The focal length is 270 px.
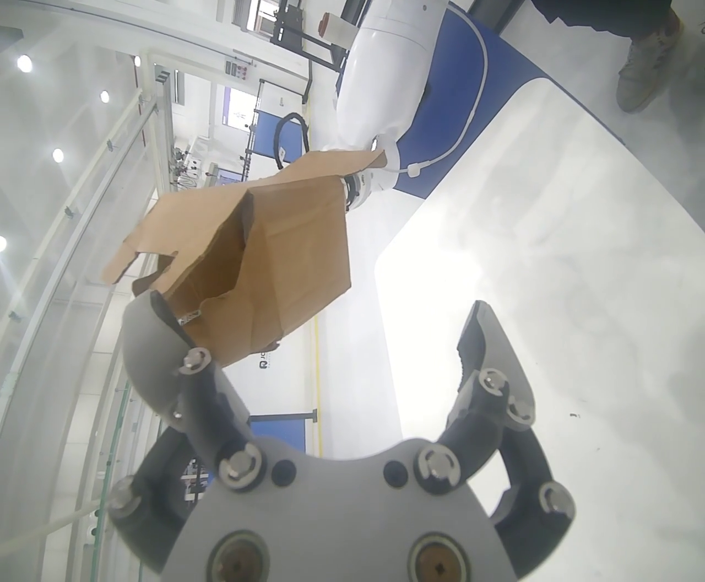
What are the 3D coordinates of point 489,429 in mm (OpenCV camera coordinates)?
(40, 38, 70)

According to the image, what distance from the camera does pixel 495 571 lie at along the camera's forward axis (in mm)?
43

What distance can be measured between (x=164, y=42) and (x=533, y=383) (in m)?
7.142

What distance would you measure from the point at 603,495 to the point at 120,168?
22.942 feet

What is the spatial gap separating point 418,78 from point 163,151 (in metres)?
7.133

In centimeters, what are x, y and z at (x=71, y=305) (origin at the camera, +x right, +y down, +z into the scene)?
(-454.1, 24.8, 414.3)

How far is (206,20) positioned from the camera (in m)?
4.640

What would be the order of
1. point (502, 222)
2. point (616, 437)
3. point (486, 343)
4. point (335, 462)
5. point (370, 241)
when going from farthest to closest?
1. point (370, 241)
2. point (502, 222)
3. point (616, 437)
4. point (486, 343)
5. point (335, 462)

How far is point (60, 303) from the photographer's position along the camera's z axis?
12.529 ft

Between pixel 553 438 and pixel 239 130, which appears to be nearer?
pixel 553 438

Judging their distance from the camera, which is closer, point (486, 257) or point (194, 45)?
point (486, 257)

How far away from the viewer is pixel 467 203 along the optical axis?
1.760ft

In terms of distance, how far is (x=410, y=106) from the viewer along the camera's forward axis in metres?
0.329

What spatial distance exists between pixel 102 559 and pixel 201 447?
5815 millimetres

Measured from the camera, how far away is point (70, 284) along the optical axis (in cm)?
398.9

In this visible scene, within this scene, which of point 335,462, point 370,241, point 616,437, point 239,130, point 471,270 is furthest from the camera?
point 239,130

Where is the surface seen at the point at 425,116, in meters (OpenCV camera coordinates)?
(0.195, -0.412, 0.607)

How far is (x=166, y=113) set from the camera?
5.323 metres

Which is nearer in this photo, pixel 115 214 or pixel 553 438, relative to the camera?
pixel 553 438

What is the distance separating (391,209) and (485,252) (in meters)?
1.760

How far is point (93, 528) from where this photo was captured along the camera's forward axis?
10.946ft

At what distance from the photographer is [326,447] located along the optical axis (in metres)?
2.700

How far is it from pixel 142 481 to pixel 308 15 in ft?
24.229
